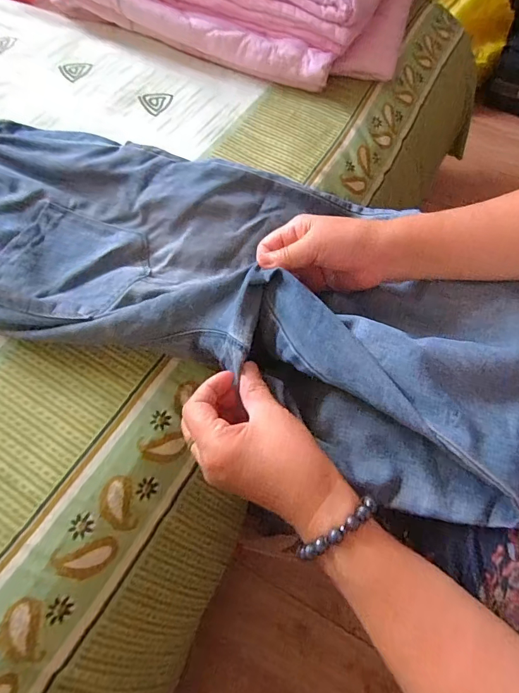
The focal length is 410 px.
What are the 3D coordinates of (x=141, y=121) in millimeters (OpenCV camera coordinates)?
(-163, -319, 553)

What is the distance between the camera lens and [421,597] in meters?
0.267

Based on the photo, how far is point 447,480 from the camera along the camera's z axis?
1.096ft

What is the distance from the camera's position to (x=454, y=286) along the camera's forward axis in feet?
1.195

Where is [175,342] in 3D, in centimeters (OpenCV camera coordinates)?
(-7.2, -0.9, 38.6)

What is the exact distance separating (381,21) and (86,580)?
77.1 centimetres

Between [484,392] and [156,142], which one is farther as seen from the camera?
[156,142]

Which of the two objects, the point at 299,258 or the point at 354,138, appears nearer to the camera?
the point at 299,258

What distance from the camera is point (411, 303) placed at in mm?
378

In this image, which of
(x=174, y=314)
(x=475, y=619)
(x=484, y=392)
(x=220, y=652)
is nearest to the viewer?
(x=475, y=619)

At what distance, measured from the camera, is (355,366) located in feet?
1.048

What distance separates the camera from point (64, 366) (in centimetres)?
43.3

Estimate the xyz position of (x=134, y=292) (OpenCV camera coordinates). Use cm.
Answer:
(-11.6, -5.7, 40.7)

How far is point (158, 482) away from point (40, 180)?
1.110 ft

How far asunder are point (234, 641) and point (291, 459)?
59.5 cm

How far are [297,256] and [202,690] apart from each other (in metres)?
0.708

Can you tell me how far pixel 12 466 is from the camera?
40.4 cm

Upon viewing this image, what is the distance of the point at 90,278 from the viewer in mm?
421

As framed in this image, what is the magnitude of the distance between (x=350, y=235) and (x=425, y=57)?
20.11 inches

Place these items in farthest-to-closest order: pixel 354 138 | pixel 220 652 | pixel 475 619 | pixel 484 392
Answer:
pixel 220 652
pixel 354 138
pixel 484 392
pixel 475 619

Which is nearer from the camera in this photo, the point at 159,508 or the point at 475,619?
the point at 475,619

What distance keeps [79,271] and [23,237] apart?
66 mm

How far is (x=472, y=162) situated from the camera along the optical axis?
1.059 m
